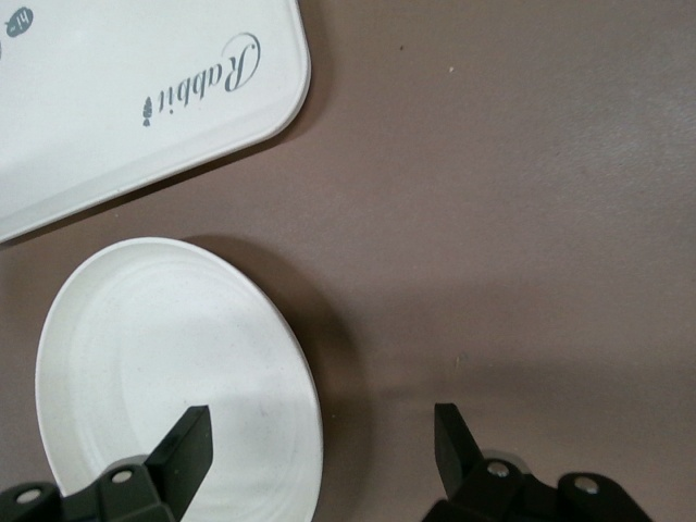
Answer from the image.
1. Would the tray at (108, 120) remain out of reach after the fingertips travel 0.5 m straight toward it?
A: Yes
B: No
B: No
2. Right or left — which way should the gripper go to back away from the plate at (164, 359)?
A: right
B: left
A: right
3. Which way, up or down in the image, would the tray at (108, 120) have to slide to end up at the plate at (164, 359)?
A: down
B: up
A: down
